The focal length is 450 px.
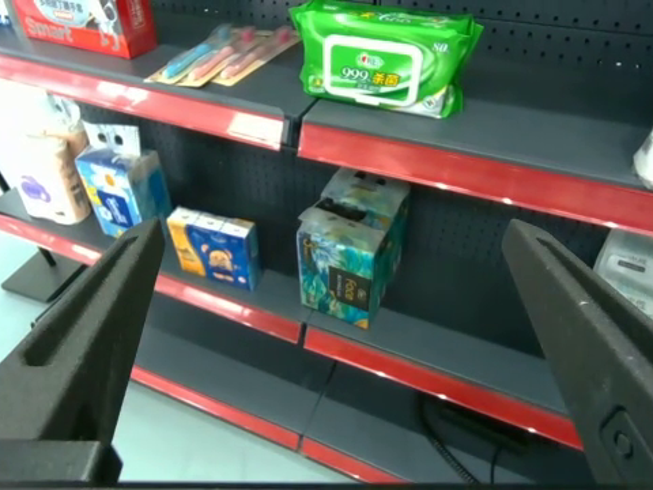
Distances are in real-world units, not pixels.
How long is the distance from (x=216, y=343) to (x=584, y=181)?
93.9 centimetres

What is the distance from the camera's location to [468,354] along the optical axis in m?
0.78

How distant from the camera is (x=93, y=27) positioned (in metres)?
0.65

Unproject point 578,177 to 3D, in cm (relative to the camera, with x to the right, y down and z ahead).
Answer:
(25.2, -6.7, 46.2)

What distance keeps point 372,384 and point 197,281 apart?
518mm

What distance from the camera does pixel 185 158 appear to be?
100.9 cm

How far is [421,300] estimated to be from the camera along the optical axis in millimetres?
858

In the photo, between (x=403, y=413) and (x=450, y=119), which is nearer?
(x=450, y=119)

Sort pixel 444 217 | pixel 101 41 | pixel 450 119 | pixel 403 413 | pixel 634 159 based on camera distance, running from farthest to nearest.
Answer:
pixel 403 413
pixel 444 217
pixel 101 41
pixel 450 119
pixel 634 159

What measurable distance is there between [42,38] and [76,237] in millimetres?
389

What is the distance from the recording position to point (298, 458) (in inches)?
41.81

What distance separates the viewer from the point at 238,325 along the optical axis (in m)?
1.20

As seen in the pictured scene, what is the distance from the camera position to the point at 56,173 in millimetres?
862

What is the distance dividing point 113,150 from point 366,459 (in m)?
0.83

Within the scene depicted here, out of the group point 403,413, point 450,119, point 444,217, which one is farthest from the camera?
point 403,413

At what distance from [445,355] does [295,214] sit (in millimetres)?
427

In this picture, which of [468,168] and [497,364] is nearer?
[468,168]

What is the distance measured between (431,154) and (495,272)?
0.49m

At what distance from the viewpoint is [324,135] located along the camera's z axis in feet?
1.74

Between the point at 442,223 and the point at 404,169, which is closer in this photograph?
the point at 404,169

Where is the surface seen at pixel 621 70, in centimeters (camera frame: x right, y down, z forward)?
(40.5, -24.1, 64.0)

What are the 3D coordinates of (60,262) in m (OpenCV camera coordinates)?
(-0.885, 0.057, 1.440)

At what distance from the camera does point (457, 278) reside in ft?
2.94
